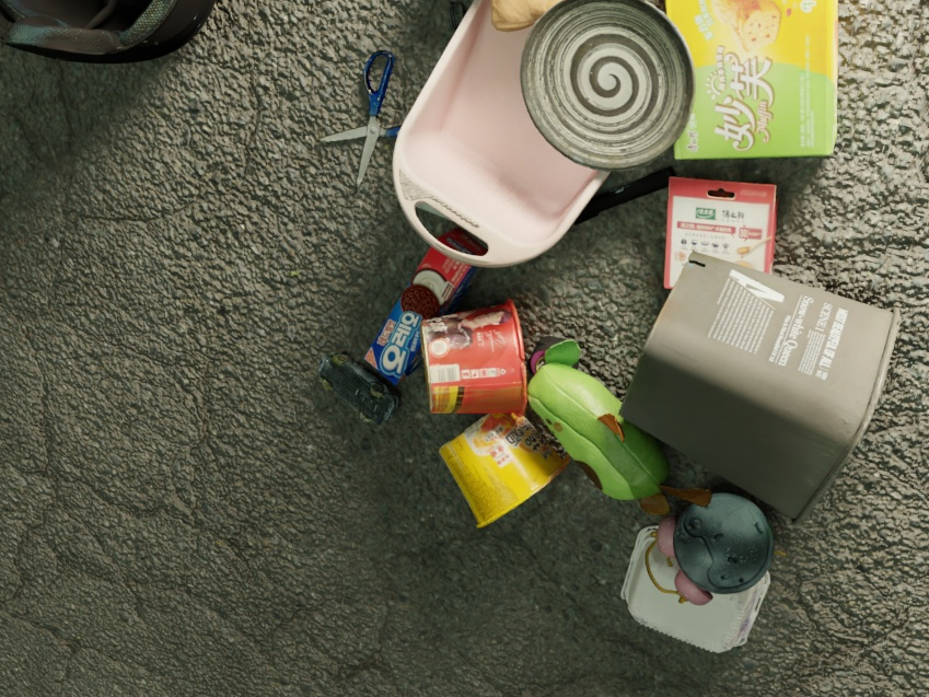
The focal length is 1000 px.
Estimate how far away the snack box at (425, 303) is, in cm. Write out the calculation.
Edge pixels: (469, 233), (382, 377)
Physical size across the line of sight ≈ 20.5 cm
Apparent size = √((469 - 382)² + (377 - 233)²) = 168 px
Distance from the camera = focal length × physical size / apparent size = 1000 × 20.5 / 168 = 122.0 cm
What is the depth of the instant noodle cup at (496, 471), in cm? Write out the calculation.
Edge pixels: (476, 525), (568, 459)
Physical size across the line of sight ≈ 13.9 cm
Apparent size = √((568 - 476)² + (525 - 459)²) = 113 px
Distance from the camera = focal length × physical size / apparent size = 1000 × 13.9 / 113 = 123.0 cm
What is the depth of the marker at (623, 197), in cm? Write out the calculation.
Edge pixels: (580, 213), (675, 173)
Physical size across the line of sight ≈ 11.4 cm
Apparent size = √((675 - 580)² + (213 - 173)²) = 103 px
Distance from the camera = focal length × physical size / apparent size = 1000 × 11.4 / 103 = 110.7 cm
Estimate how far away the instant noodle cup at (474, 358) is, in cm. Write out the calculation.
Edge pixels: (507, 300), (507, 414)
Physical size across the line of sight ≈ 13.3 cm
Apparent size = 414 - 300 = 114 px
Distance from the camera = focal length × physical size / apparent size = 1000 × 13.3 / 114 = 116.7 cm
